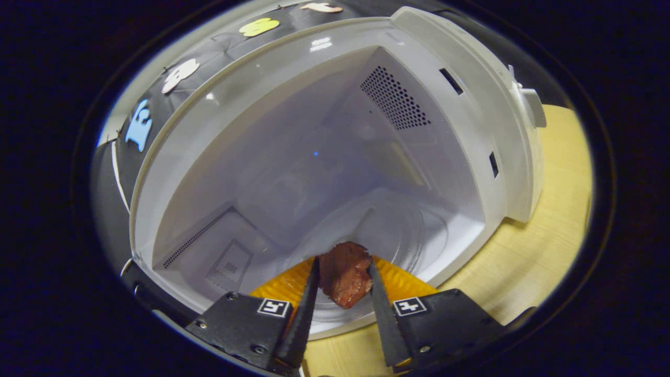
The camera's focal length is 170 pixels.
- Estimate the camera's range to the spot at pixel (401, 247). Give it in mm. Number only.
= 163
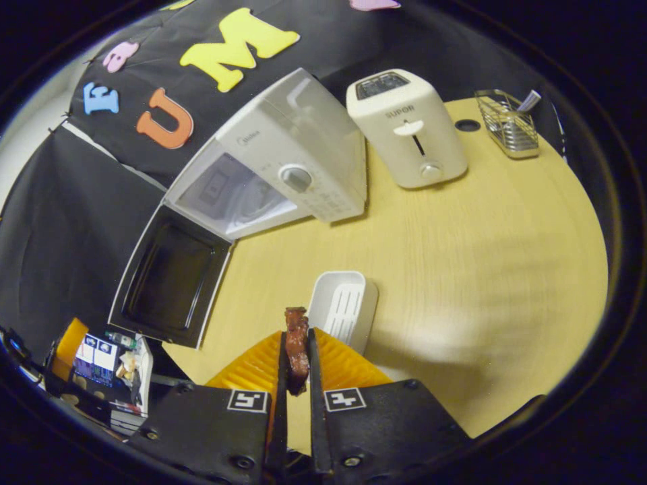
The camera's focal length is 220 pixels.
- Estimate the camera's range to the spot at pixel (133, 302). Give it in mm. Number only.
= 313
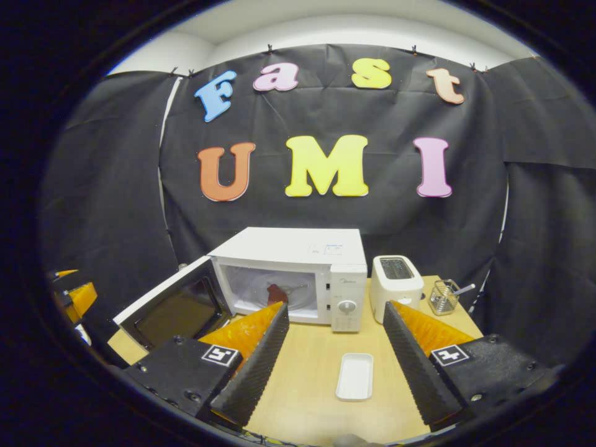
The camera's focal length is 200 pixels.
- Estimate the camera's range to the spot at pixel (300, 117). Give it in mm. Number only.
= 819
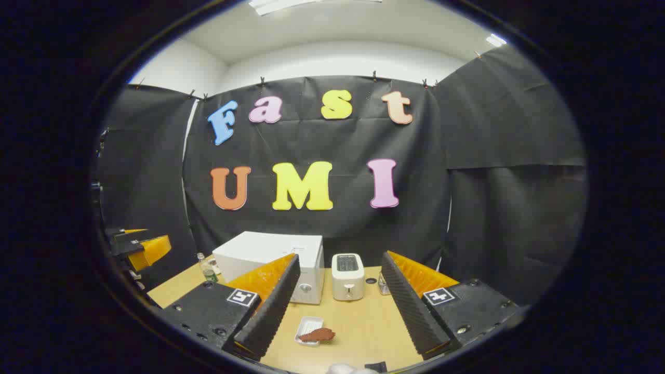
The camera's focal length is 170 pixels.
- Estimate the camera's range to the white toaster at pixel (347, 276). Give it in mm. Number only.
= 551
